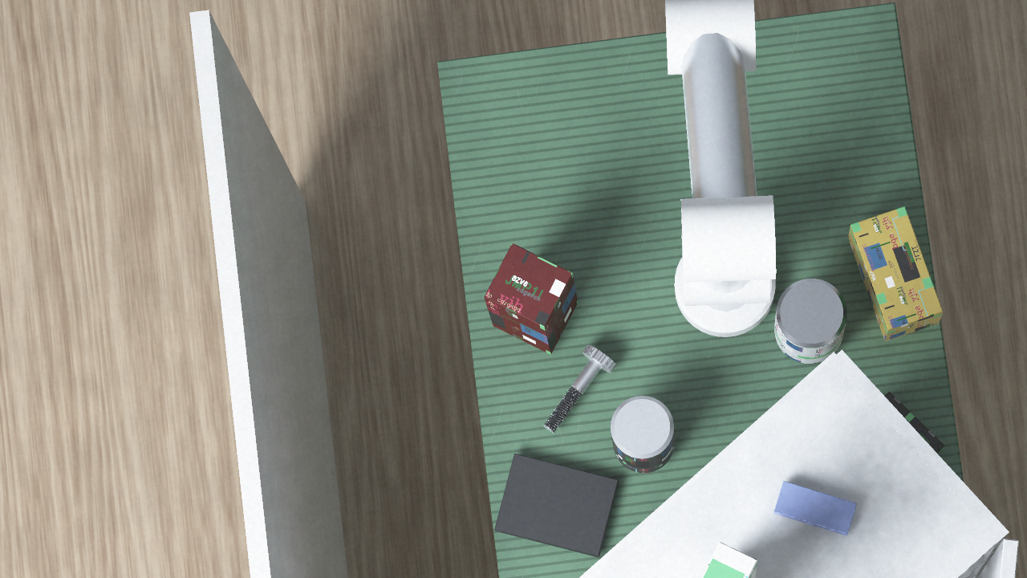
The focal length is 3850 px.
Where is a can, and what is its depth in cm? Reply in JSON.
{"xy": [643, 433], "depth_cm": 399.6}
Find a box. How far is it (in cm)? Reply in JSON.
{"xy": [531, 299], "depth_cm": 397.1}
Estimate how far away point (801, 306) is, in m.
4.024
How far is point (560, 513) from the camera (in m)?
4.088
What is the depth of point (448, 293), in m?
4.849
